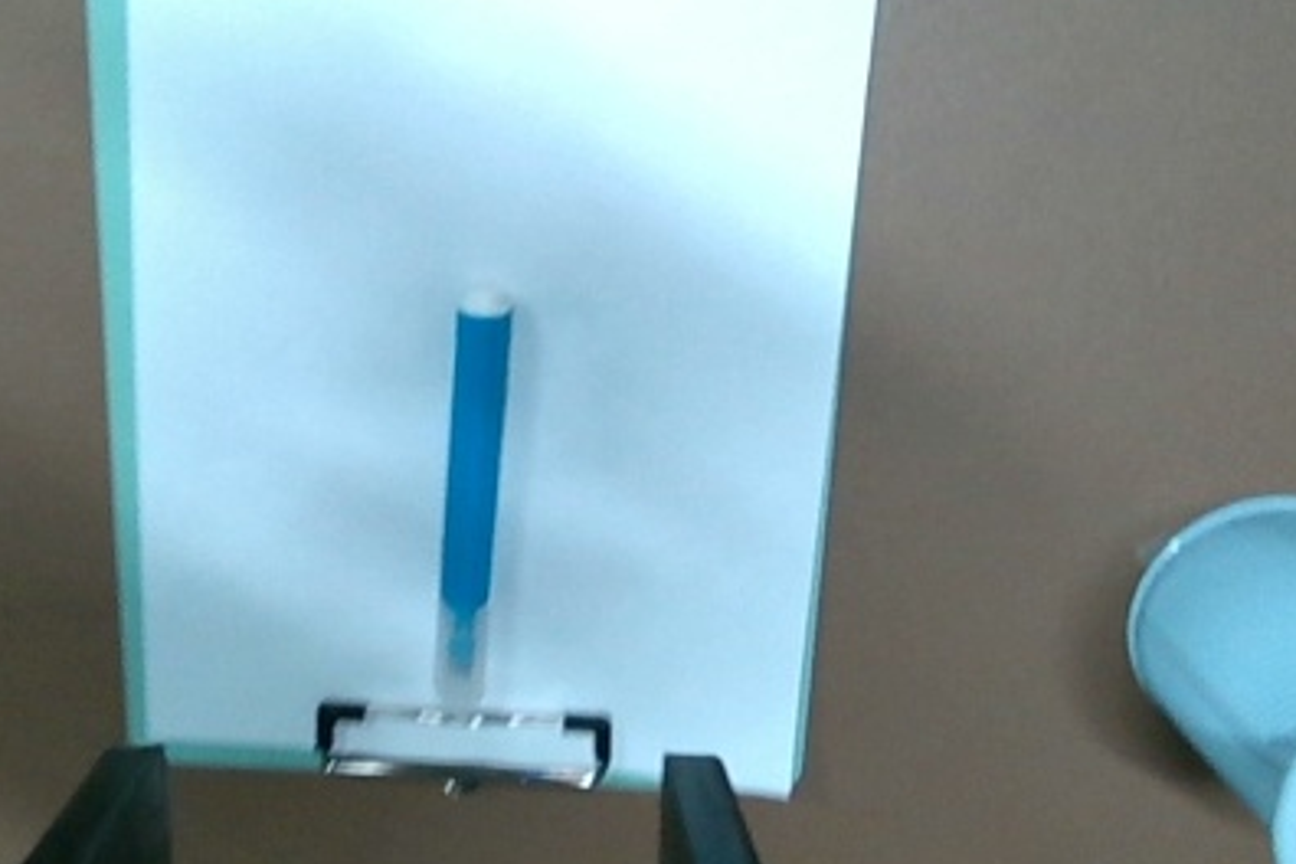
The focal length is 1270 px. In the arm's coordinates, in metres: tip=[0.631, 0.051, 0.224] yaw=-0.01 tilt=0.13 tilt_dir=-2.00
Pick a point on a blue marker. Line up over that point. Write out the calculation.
Blue marker: pixel (486, 315)
Where the gripper would land: (499, 388)
Gap right in the image ≈ -0.003 m
Gap up in the image ≈ 0.022 m
Image right, in the arm's axes = (cos(yaw), sin(yaw)) = (cos(-0.01), sin(-0.01)) = (1.000, -0.010)
Image up, in the arm's axes = (-sin(yaw), cos(yaw)) = (0.010, 1.000)
Move = gap right × image right + gap up × image up = -0.003 × (1.000, -0.010) + 0.022 × (0.010, 1.000) = (-0.003, 0.022) m
Goal = tip + move = (0.631, 0.051) + (-0.003, 0.022) = (0.628, 0.073) m
Distance to move = √((-0.003)² + 0.022²) = 0.022 m
Lined up to begin with (within 0.02 m)? 0.022 ≥ 0.02, so no
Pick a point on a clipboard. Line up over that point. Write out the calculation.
Clipboard: pixel (450, 31)
Where the gripper would land: (499, 388)
Gap right in the image ≈ -0.013 m
Gap up in the image ≈ 0.103 m
Image right, in the arm's axes = (cos(yaw), sin(yaw)) = (cos(-0.01), sin(-0.01)) = (1.000, -0.010)
Image up, in the arm's axes = (-sin(yaw), cos(yaw)) = (0.010, 1.000)
Move = gap right × image right + gap up × image up = -0.013 × (1.000, -0.010) + 0.103 × (0.010, 1.000) = (-0.012, 0.103) m
Goal = tip + move = (0.631, 0.051) + (-0.012, 0.103) = (0.619, 0.154) m
Distance to move = √((-0.012)² + 0.103²) = 0.104 m
Lined up to begin with (within 0.02 m)? 0.104 ≥ 0.02, so no
